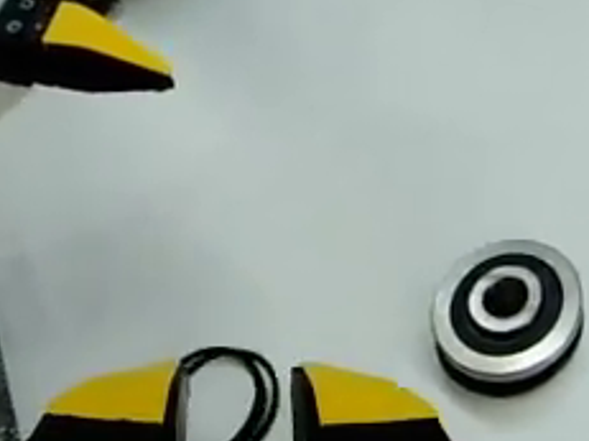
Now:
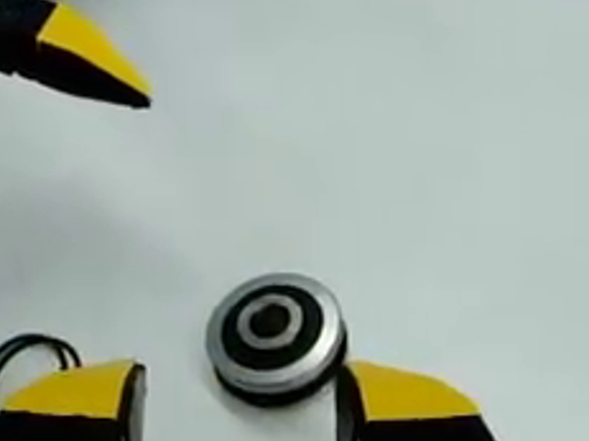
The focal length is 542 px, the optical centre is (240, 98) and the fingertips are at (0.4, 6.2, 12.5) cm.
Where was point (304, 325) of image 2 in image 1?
[544, 299]
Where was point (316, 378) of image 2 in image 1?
[556, 359]
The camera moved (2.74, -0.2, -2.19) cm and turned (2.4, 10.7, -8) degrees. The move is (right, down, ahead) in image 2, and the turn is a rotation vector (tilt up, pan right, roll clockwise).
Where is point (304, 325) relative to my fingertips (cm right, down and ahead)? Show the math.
Same point in image 1: (544, 299)
Lens distortion: too large to triangulate
Depth by eye: about 14.7 cm
Right of the camera: about 1.9 cm
Down from the camera: about 6.6 cm
From the fingertips = (right, down, depth) - fingertips = (1.9, 6.6, 14.7) - (0.4, 6.2, 12.5) = (1.5, 0.4, 2.2) cm
Between the fingers? no
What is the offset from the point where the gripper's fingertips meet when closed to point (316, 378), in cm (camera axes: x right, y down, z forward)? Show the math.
Same point in image 1: (556, 359)
Lens distortion: too large to triangulate
Depth by eye: about 14.0 cm
Right of the camera: about 2.2 cm
Down from the camera: about 8.0 cm
From the fingertips = (right, down, depth) - fingertips = (2.2, 8.0, 14.0) - (0.4, 6.2, 12.5) = (1.8, 1.8, 1.5) cm
Between the fingers? no
